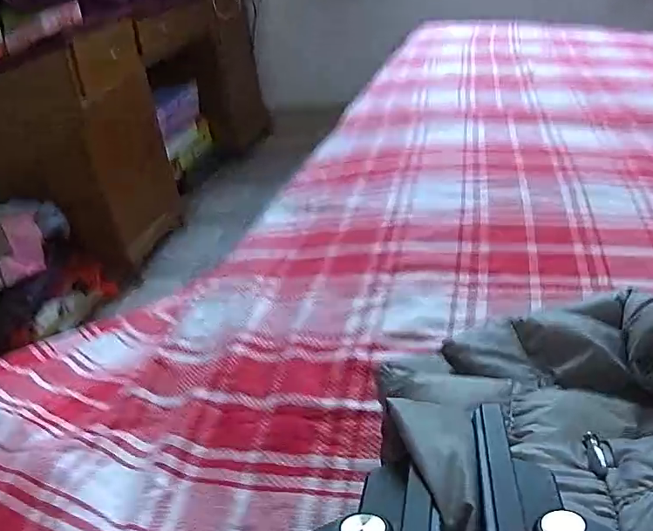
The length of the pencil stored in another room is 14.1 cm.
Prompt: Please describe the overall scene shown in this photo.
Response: A bed covered with a red and white plaid sheet fills most of the view, with a quilted, padded item lying near the gripper in the foreground. To the left, a brown wooden desk stands on a grey floor beside a pile of assorted fabric.

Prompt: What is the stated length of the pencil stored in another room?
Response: 14.1 cm

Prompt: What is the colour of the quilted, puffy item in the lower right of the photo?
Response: Greyish green

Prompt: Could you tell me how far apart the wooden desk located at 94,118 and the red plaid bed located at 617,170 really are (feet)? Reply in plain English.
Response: My estimate is 4.2 feet.

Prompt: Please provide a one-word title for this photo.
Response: Bedroom

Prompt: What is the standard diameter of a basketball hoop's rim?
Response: A standard basketball rim has an inside diameter of 18 inches, or about 46 centimetres.

